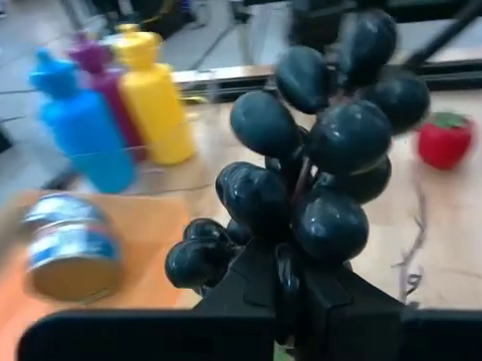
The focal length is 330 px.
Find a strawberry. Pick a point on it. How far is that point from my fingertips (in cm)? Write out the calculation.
Where the fingertips would meet: at (278, 240), depth ≈ 11.0 cm
Strawberry: at (445, 140), depth ≈ 36.0 cm
Forward = object depth - fingertip depth = 36.0 - 11.0 = 25.0 cm
Right of the fingertips ≈ 20.9 cm
Down from the fingertips ≈ -6.6 cm
Total distance = sqrt(forward^2 + right^2 + down^2) = sqrt(25.0^2 + 20.9^2 + (-6.6)^2) = 33.2 cm
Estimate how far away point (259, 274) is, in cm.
7.2
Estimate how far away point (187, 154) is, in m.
0.500
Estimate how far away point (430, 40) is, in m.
0.504
